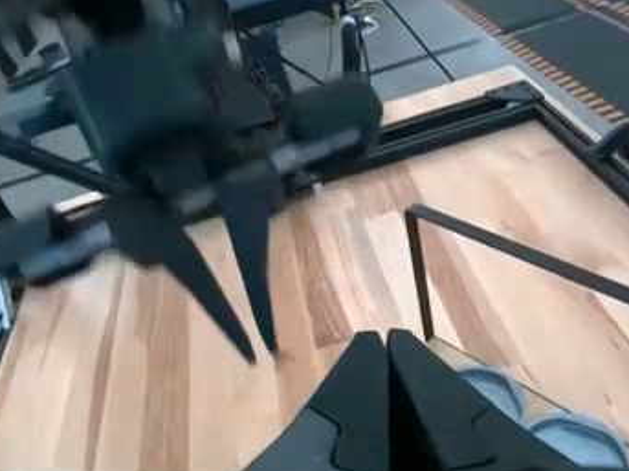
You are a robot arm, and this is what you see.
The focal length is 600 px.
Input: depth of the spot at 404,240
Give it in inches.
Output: 27.0
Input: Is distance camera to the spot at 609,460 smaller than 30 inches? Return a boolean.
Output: true
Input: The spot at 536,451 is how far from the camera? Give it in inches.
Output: 2.5
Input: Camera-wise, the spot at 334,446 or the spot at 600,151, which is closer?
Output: spot at 334,446
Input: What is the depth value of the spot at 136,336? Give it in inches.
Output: 26.2
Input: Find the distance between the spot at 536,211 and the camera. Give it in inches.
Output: 26.5
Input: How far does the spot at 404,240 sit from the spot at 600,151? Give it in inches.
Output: 10.4
